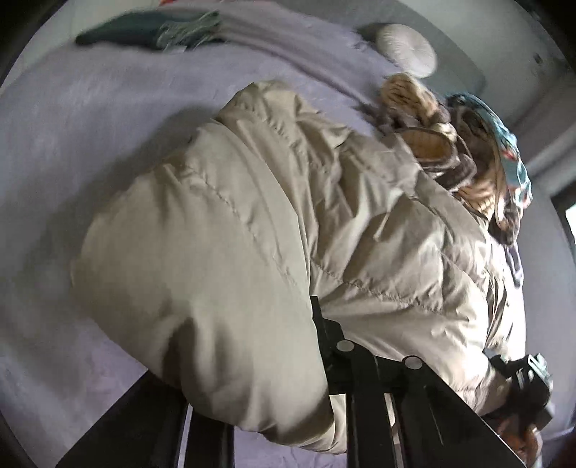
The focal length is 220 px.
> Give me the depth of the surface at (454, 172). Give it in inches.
about 12.0in
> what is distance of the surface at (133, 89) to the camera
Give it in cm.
about 19.0cm
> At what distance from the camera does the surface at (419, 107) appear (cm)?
about 38.6cm
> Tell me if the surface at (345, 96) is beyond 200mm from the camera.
yes
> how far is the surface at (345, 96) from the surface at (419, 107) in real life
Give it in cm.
about 18.4cm
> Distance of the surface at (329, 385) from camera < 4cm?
no
